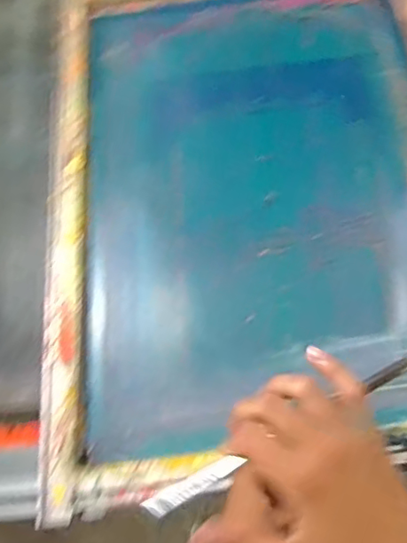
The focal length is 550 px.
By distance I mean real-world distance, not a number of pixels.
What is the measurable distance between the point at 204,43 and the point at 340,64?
0.737 ft

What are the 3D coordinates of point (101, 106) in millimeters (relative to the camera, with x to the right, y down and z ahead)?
(-147, -245, 852)

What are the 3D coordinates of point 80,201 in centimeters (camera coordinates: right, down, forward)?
(-16.3, -9.6, 78.8)

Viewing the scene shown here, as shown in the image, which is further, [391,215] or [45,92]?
[45,92]

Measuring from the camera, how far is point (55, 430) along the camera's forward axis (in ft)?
2.23

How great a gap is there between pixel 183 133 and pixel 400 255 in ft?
1.19

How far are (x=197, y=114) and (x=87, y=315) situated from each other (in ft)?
1.11

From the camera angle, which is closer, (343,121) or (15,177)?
(343,121)

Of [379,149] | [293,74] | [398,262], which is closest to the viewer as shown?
[398,262]

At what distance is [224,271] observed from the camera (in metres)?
0.75

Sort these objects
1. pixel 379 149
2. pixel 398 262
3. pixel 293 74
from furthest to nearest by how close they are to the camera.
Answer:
pixel 293 74 → pixel 379 149 → pixel 398 262

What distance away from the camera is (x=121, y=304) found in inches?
28.80

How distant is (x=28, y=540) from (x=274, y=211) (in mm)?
1177

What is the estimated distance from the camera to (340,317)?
2.285ft

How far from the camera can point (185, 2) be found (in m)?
0.93

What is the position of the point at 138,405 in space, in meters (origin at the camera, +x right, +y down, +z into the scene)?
(-0.075, 0.162, 0.700)

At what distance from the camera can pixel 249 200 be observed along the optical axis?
0.77 meters

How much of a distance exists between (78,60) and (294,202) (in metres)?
0.41

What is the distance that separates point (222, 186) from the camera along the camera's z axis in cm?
78.2

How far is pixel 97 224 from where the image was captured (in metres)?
0.77

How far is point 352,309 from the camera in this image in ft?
2.28

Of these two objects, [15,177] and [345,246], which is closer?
[345,246]

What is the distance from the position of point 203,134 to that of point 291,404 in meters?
0.56
